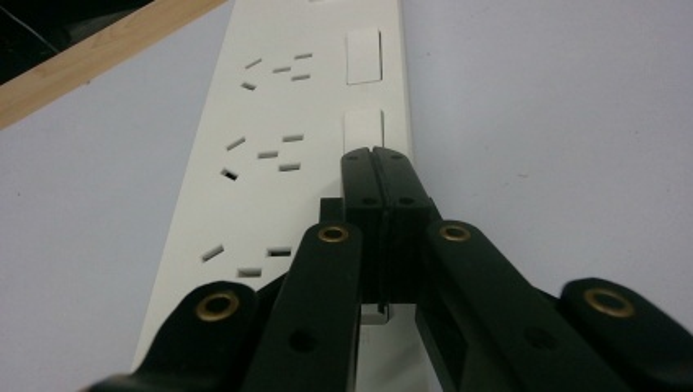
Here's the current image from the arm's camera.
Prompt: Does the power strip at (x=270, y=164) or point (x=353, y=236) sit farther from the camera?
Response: The power strip at (x=270, y=164).

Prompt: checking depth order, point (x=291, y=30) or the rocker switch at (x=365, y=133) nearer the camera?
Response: The rocker switch at (x=365, y=133).

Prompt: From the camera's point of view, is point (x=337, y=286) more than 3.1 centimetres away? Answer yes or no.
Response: Yes.

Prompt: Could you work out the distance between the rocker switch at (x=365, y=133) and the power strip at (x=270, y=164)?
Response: 3.6 centimetres.

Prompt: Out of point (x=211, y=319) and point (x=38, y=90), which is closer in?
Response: Point (x=211, y=319).

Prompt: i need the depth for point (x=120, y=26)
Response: 29.0 centimetres.

